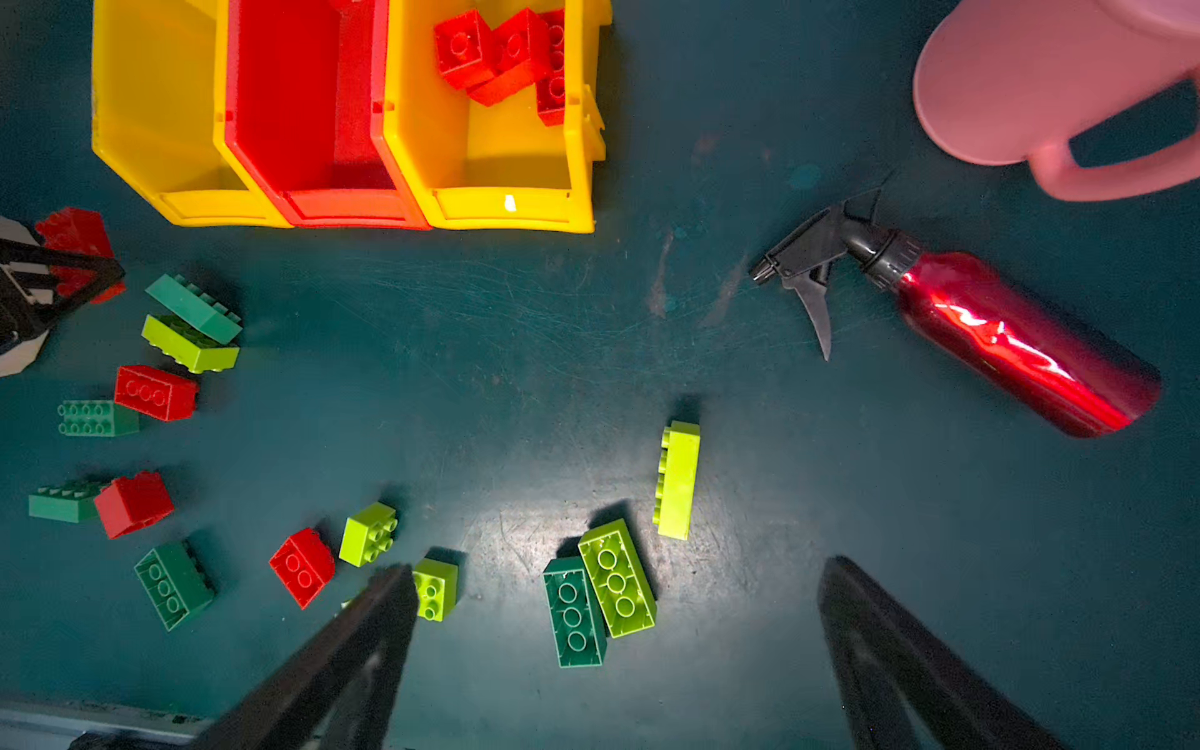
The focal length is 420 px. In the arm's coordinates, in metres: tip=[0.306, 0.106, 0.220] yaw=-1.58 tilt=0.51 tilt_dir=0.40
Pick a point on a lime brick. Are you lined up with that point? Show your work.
Lime brick: pixel (606, 545)
Where the gripper would land: (660, 420)
Gap right in the picture ≈ -0.036 m
Gap up in the picture ≈ -0.078 m
Picture right, in the arm's axes = (cos(yaw), sin(yaw)) = (cos(-1.58), sin(-1.58)) = (-0.009, -1.000)
Picture up, in the arm's axes = (-sin(yaw), cos(yaw)) = (1.000, -0.009)
Move = gap right × picture right + gap up × picture up = -0.036 × (-0.009, -1.000) + (-0.078) × (1.000, -0.009) = (-0.078, 0.037) m
Target = tip + move = (0.306, 0.106) + (-0.078, 0.037) = (0.228, 0.143) m
Distance to move = √((-0.078)² + 0.037²) = 0.086 m
Lined up (within 0.02 m)? 0.086 ≥ 0.02, so no
